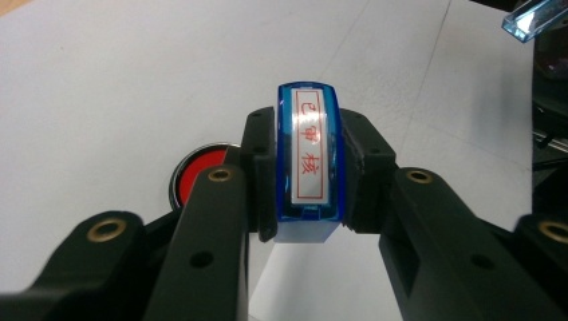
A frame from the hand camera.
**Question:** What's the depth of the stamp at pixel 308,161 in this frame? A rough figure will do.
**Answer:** 4 inches

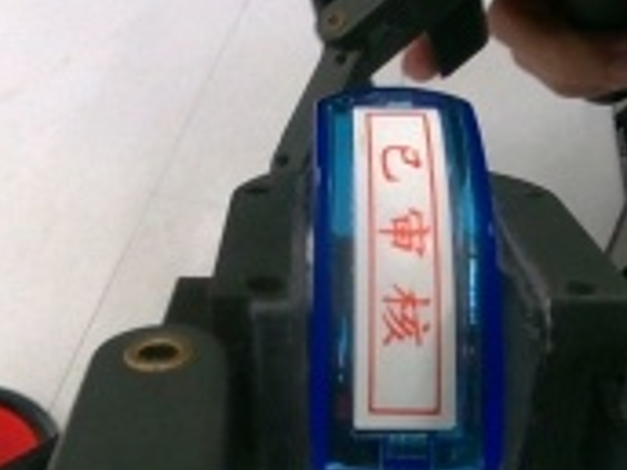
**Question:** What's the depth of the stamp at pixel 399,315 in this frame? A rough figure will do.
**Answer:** 4 inches

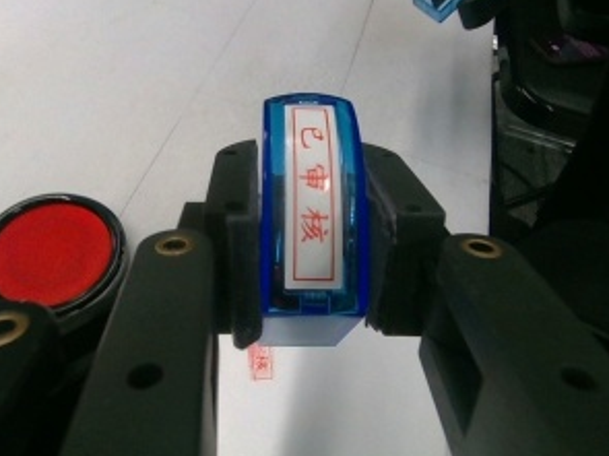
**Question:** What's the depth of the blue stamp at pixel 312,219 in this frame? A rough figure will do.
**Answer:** 4 inches

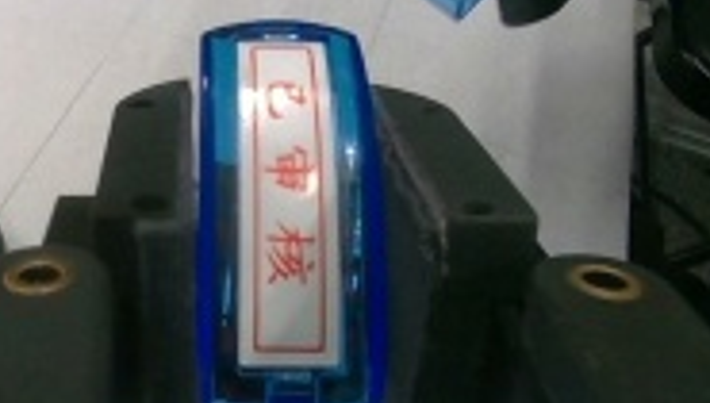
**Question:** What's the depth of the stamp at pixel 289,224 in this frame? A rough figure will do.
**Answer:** 4 inches

